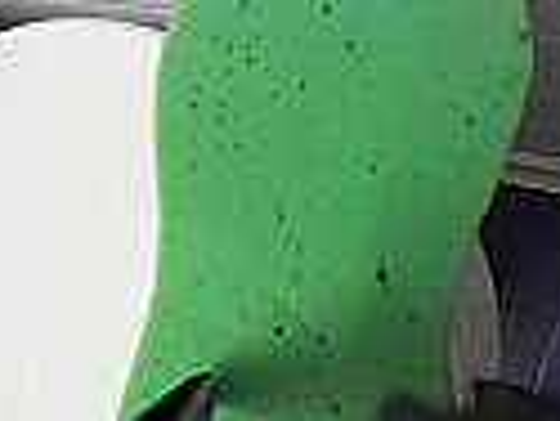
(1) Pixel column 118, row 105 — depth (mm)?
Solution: Roughly 227 mm.
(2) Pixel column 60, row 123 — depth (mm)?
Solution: Roughly 246 mm.
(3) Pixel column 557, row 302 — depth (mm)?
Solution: Roughly 509 mm.
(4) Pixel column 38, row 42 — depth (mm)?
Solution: Roughly 254 mm.
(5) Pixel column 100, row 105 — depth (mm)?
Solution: Roughly 231 mm.
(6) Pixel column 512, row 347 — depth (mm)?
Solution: Roughly 527 mm.
